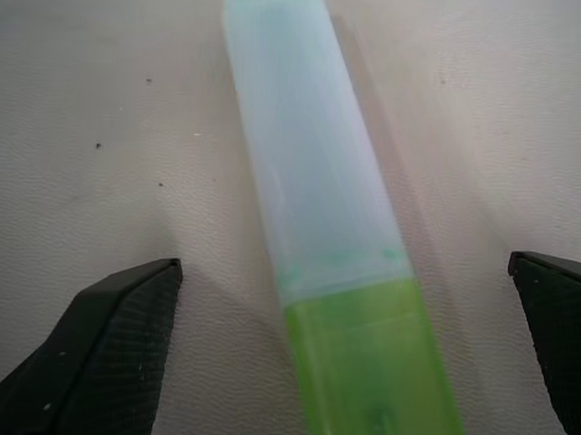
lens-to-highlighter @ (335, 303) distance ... 84 mm
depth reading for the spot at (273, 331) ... 98 mm
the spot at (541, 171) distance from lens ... 113 mm
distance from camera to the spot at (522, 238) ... 106 mm
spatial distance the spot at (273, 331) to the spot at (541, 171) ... 73 mm
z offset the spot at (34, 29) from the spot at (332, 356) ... 48 mm
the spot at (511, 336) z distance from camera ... 97 mm
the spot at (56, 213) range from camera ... 109 mm
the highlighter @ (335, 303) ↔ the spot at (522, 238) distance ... 50 mm
